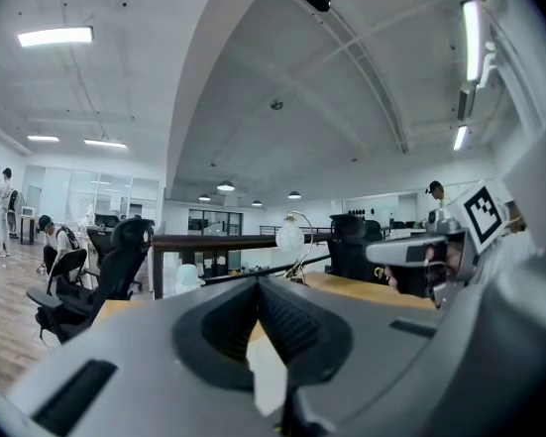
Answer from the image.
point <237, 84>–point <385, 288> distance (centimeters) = 311
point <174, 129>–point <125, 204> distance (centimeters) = 356
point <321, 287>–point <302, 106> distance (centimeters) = 308
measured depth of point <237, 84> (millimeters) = 1890
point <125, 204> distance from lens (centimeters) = 307
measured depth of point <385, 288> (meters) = 0.67
